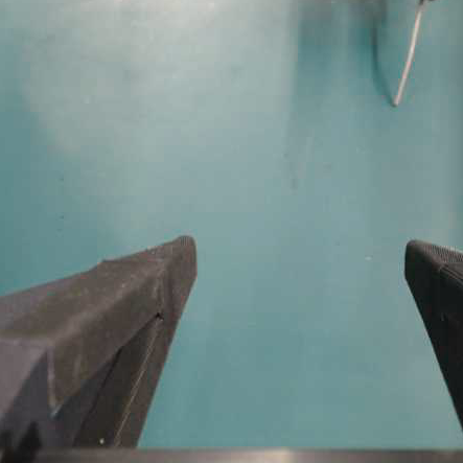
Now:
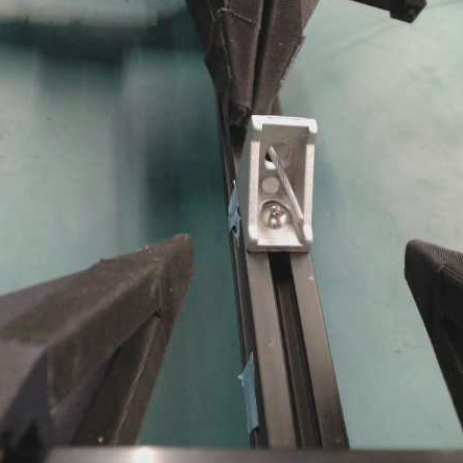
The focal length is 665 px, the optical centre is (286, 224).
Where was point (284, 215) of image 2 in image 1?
out of view
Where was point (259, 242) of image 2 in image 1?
out of view
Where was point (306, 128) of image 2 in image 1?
out of view
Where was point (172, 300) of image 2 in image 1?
on the gripper
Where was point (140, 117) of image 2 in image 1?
out of view
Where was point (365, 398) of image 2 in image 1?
out of view
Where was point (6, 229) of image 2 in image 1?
[436, 75]
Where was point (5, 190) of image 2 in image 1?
[431, 46]
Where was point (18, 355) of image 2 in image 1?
on the gripper
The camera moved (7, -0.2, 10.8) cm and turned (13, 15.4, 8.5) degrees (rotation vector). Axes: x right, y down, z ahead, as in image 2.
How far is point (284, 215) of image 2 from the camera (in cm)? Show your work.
Same point in image 1: out of view, so can't triangulate
Estimated depth ≈ 19.5 cm
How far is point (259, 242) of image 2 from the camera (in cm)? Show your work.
Same point in image 1: out of view, so can't triangulate
Estimated depth ≈ 18.7 cm
